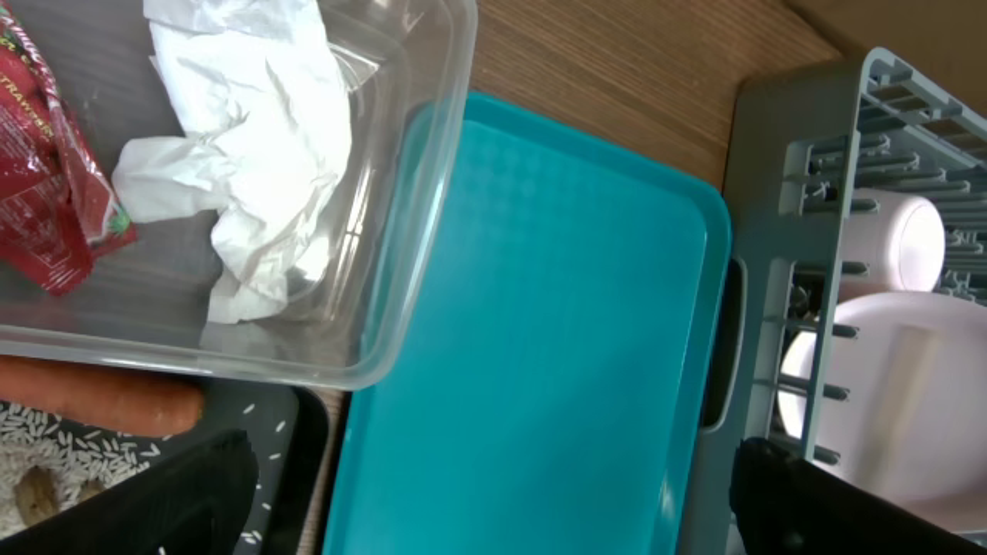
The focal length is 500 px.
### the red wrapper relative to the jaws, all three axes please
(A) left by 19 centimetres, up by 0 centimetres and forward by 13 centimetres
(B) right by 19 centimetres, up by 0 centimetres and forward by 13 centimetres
(A)

